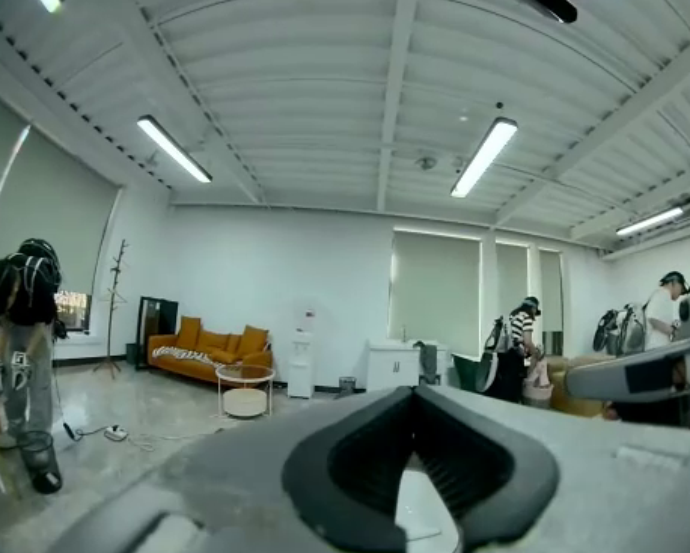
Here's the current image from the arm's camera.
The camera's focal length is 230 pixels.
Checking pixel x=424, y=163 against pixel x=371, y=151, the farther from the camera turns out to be pixel x=371, y=151.
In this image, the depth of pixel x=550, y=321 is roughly 2.74 metres.
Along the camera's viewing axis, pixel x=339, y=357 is 2.97 metres out.
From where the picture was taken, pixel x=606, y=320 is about 1.85 metres away.
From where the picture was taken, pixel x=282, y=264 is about 3.25 metres away.
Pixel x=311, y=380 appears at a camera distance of 2.75 metres.
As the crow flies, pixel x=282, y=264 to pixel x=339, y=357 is 1.50 metres.
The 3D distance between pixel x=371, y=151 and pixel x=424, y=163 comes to 0.67 metres.
